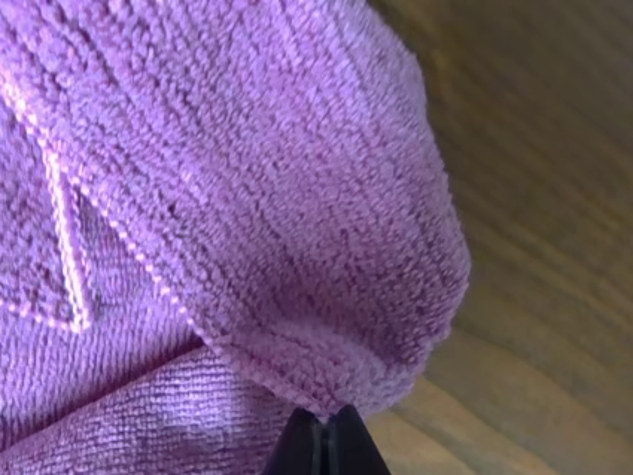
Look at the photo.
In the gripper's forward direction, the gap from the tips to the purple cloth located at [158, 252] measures 0.03 m.
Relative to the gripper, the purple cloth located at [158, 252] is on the left.
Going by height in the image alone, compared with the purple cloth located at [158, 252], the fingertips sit lower.
